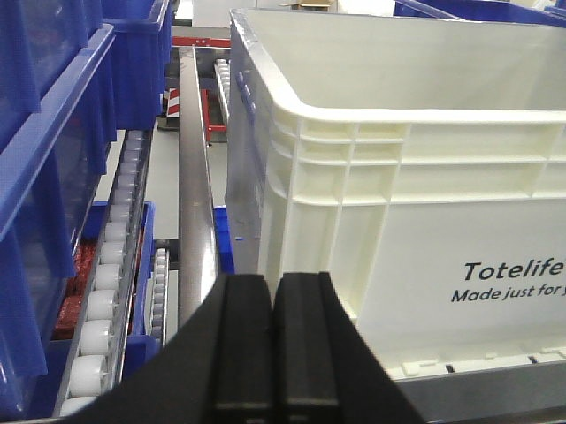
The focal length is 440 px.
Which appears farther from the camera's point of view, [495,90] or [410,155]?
[495,90]

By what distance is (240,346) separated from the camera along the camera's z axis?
0.294 ft

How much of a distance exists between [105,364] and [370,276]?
0.689ft

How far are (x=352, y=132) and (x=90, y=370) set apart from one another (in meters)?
0.257

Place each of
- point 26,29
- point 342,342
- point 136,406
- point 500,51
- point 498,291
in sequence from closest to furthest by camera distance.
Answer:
1. point 136,406
2. point 342,342
3. point 26,29
4. point 498,291
5. point 500,51

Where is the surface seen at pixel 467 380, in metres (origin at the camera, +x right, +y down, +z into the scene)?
(0.149, 0.145, 0.341)

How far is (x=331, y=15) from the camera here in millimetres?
440

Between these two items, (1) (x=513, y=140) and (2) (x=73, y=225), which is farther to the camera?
(2) (x=73, y=225)

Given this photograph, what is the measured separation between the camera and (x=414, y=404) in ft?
1.120

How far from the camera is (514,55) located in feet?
1.666

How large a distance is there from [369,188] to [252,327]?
153 mm

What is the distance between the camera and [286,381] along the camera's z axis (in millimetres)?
78

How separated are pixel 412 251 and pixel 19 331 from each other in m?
0.249

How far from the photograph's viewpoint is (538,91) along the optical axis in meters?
0.528

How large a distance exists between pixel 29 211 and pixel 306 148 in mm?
206

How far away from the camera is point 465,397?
1.154 ft

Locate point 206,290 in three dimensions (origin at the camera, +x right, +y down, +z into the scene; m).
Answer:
(-0.059, 0.086, 0.384)

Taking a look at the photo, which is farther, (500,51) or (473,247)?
(500,51)

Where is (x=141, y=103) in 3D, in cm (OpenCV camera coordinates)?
(-19.8, -13.2, 65.9)

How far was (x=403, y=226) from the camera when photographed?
25.5 cm

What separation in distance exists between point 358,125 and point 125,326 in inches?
11.39

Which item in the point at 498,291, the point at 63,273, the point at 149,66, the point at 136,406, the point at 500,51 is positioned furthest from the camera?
the point at 149,66

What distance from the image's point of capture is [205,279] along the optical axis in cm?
39.2
